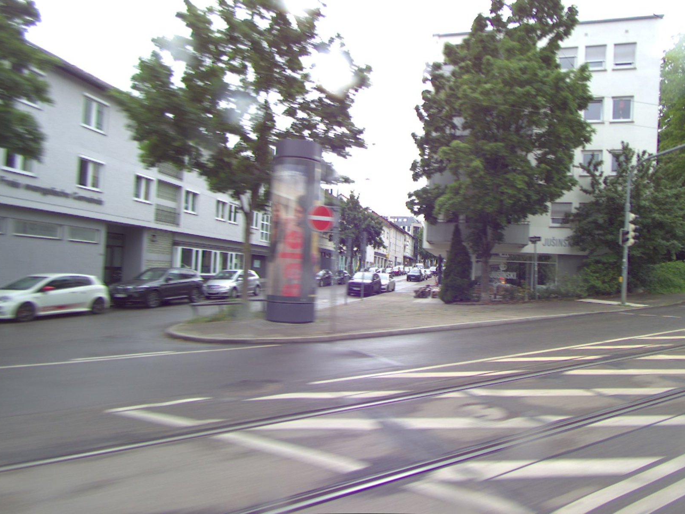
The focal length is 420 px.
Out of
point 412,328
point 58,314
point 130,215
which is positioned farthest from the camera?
point 130,215

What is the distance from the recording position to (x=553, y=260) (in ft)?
75.3

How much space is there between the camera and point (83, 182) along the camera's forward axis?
71.7 feet

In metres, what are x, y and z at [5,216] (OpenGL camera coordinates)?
(-13.45, 1.55, -17.77)

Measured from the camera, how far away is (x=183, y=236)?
28.2m

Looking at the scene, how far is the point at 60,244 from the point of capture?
20.0 m

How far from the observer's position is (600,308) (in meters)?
15.5

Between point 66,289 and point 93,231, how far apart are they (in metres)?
7.96

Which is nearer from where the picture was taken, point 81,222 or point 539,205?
point 539,205

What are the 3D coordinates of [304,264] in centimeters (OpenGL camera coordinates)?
(-102, -18, -1151)

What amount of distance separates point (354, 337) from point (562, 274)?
44.0ft

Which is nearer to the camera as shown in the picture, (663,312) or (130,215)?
(663,312)

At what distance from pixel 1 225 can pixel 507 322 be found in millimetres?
19496

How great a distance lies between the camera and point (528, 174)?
15.6 m

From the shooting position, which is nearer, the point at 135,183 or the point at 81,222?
the point at 81,222

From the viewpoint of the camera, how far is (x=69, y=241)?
67.2 feet

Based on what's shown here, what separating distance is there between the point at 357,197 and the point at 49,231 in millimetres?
35226

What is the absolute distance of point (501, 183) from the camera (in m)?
15.5

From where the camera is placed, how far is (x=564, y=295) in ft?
62.0

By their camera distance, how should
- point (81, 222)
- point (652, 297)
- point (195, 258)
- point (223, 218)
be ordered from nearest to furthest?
point (652, 297) < point (81, 222) < point (195, 258) < point (223, 218)

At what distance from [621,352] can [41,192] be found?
21.6m

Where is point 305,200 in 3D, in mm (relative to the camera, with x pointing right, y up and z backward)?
(-973, 1481, -11542)

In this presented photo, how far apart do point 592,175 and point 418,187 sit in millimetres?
9001
